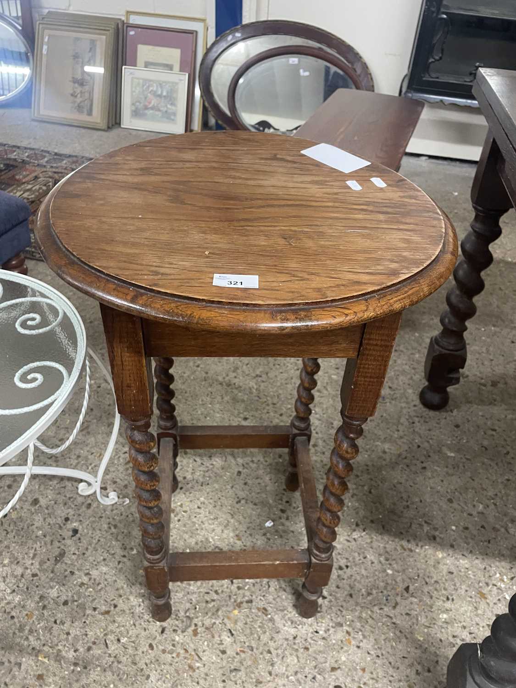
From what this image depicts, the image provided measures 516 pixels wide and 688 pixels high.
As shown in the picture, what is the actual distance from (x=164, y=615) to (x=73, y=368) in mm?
580

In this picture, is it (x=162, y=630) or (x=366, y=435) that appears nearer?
(x=162, y=630)

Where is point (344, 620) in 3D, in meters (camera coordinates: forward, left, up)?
(1.25, -0.19, -0.61)

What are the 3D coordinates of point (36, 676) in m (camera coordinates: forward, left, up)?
(1.13, 0.45, -0.67)

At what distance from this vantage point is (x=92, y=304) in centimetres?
215

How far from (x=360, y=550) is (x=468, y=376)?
0.81m

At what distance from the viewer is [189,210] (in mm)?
893

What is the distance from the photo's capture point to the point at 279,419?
5.63 feet

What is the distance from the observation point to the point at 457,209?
2863mm

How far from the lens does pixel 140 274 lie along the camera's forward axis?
744 mm

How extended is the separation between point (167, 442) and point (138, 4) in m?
3.05

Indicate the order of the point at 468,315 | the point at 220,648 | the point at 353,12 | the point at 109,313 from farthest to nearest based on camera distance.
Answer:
the point at 353,12 → the point at 468,315 → the point at 220,648 → the point at 109,313

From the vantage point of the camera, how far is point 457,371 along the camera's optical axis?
1749mm

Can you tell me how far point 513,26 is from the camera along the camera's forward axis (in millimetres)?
2854

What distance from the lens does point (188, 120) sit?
3.46 meters

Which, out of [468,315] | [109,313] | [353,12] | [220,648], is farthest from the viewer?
[353,12]

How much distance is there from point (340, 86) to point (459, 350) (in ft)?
6.80

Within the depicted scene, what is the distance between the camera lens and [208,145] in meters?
1.12

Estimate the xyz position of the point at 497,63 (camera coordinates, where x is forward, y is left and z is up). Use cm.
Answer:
(298, -127, 148)

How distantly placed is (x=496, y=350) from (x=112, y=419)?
4.45 ft

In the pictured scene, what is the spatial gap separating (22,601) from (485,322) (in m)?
1.79

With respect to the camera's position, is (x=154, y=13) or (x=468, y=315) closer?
(x=468, y=315)

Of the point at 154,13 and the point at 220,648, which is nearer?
the point at 220,648
